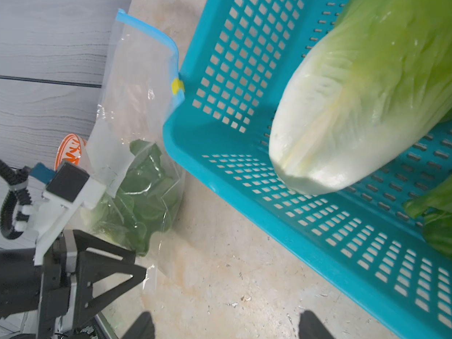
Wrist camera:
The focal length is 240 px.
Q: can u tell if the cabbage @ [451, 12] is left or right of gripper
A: Right, I think.
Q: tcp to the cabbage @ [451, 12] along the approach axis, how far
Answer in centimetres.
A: Roughly 8.1 centimetres ahead of the tips.
